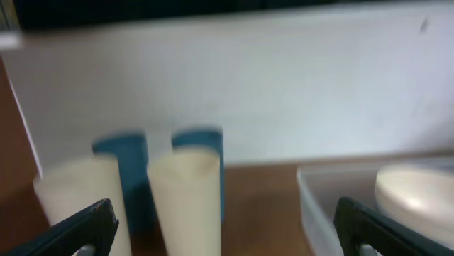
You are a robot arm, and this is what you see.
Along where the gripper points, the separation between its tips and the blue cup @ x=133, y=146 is 25.0 centimeters.
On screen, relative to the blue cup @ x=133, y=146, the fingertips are lower.
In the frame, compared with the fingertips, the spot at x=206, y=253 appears lower.
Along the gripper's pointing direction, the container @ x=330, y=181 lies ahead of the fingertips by 23.9 centimeters.
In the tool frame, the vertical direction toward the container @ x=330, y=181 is down.
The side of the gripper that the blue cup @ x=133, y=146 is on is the left.
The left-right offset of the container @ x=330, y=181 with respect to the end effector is 17.3 centimeters to the right.
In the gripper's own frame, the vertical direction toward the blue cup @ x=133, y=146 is down.
